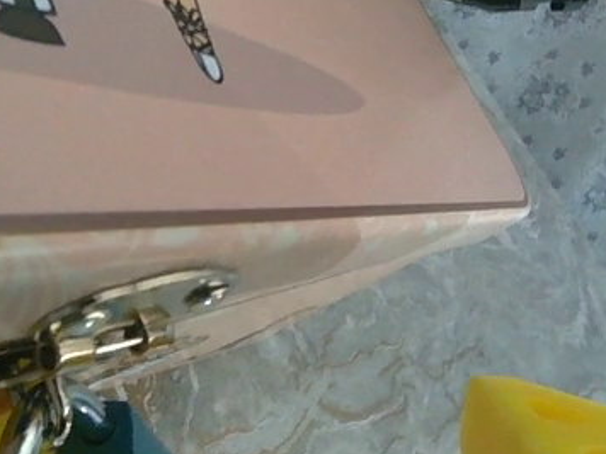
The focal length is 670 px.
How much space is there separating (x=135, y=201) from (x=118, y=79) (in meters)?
0.01

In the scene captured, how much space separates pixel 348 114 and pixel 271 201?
0.107 feet

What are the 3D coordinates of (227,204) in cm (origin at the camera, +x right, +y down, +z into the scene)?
(-0.8, -0.3, 7.4)

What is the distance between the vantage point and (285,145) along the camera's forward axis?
0.09m

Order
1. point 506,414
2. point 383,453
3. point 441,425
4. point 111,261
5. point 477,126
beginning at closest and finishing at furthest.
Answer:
1. point 111,261
2. point 506,414
3. point 477,126
4. point 383,453
5. point 441,425

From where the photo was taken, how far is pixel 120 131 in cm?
6.6

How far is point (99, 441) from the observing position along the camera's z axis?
0.254ft

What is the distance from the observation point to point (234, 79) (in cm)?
8.6

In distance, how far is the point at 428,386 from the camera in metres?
0.26

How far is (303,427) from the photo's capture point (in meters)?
0.19

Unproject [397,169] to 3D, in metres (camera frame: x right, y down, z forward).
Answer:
(0.016, -0.010, 0.112)

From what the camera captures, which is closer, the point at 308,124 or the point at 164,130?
the point at 164,130

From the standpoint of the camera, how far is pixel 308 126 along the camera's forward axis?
96 millimetres

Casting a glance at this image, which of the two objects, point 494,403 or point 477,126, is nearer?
point 494,403

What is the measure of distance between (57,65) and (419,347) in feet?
0.76

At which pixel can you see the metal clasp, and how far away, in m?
(108, 323), 0.073 m

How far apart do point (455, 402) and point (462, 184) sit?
6.53 inches

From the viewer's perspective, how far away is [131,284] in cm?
6.9
